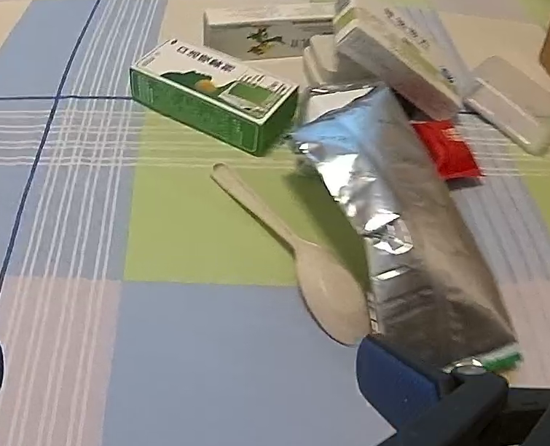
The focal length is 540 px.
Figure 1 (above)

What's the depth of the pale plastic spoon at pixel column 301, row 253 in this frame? 32.5 centimeters
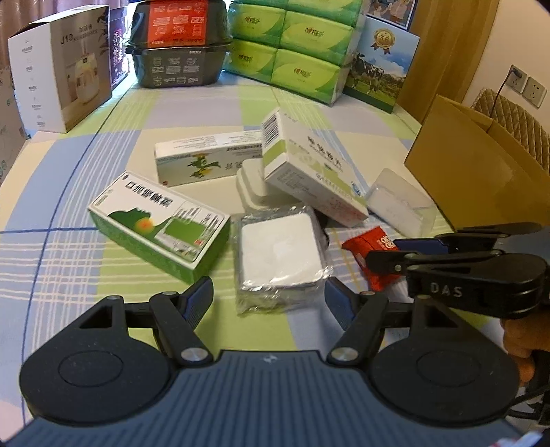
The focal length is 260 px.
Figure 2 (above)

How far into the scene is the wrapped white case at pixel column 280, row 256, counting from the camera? 18.2 centimeters
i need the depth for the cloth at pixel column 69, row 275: 16.4 centimeters
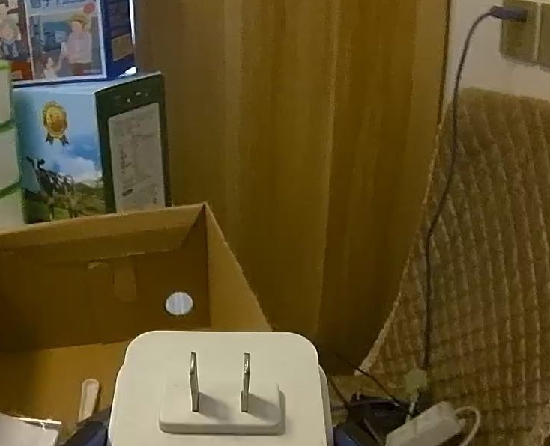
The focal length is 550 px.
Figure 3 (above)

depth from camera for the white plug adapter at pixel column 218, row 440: 11.8 centimeters
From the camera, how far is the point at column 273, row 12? 79.2 centimeters
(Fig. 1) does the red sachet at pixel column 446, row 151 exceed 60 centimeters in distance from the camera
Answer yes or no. no
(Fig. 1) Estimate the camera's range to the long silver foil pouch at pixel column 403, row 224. 28.0 centimeters
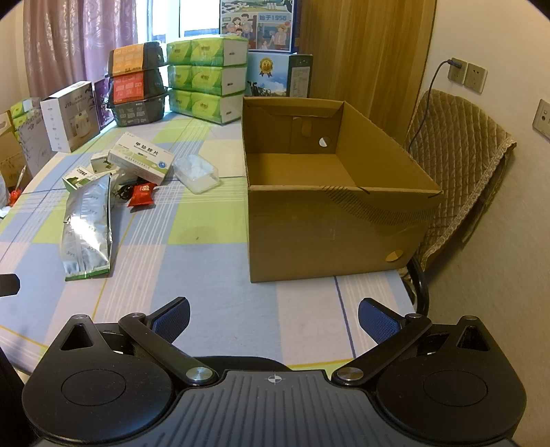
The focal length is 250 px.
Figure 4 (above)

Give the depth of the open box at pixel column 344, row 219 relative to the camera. 24.8 centimeters
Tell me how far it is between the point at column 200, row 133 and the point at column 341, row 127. 35.5 centimeters
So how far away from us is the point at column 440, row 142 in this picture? 65.5 centimeters
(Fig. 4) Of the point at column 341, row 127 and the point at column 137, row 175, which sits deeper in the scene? the point at column 341, row 127
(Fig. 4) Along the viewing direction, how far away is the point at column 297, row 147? 53.4 centimeters
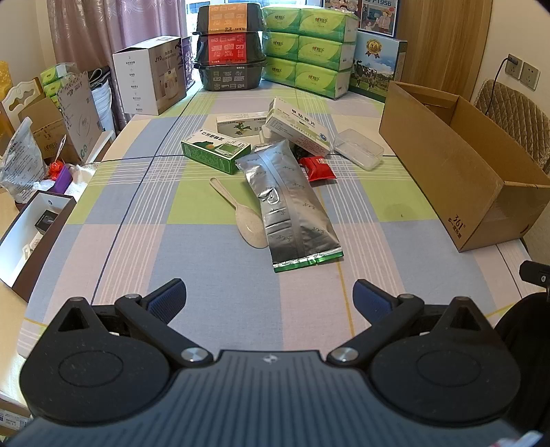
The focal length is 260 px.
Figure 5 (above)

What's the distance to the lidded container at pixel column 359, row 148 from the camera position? 45.0 centimeters
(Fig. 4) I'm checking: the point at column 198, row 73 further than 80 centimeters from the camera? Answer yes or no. no
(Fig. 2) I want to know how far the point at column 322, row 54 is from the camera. 38.9 centimeters
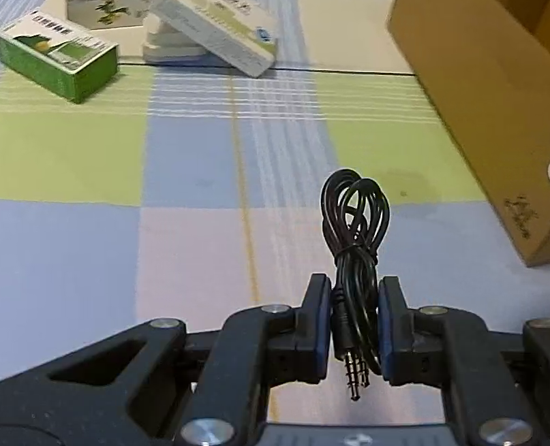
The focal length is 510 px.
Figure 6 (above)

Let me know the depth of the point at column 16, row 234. 30.2 centimeters
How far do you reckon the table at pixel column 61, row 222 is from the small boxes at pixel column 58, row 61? 14.7 centimeters
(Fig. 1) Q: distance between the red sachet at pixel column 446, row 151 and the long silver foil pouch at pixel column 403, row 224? 12.1 centimeters
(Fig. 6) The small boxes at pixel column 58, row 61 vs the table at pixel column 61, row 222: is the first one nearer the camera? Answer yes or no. no
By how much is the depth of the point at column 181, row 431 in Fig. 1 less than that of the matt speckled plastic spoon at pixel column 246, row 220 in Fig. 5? 8.8 centimeters
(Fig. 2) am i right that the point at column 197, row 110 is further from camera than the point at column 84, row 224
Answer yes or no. yes
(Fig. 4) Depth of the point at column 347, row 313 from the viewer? 27.9 centimeters
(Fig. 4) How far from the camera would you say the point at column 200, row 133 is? 61.5 centimeters
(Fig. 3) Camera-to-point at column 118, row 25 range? 66.1 centimeters
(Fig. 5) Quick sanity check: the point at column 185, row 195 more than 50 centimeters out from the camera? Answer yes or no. no
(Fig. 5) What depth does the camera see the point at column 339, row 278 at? 27.8 centimeters
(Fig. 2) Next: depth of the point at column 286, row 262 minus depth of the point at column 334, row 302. 5.6 centimeters
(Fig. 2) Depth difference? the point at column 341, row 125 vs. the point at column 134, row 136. 11.1 centimeters
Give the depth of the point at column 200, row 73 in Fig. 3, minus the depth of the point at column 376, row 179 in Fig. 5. 38.9 centimeters
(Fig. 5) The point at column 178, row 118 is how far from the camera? 55.3 centimeters
